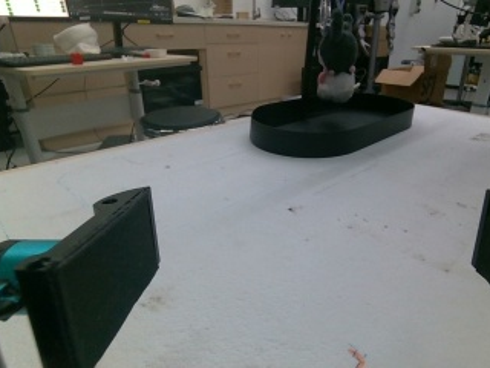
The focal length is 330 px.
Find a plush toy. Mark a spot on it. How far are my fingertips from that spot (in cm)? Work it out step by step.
Where the fingertips would meet: pixel (310, 206), depth ≈ 11.4 cm
Plush toy: pixel (339, 48), depth ≈ 47.3 cm
Ahead = object depth − fingertip depth = 47.3 − 11.4 = 35.9 cm
Right of the fingertips ≈ 7.2 cm
Down from the fingertips ≈ -20.1 cm
Straight-line distance = √(ahead² + right² + down²) = √(35.9² + 7.2² + (-20.1)²) = 41.8 cm
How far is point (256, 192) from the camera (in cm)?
30.1
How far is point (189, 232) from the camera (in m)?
0.242
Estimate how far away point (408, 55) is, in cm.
334.2
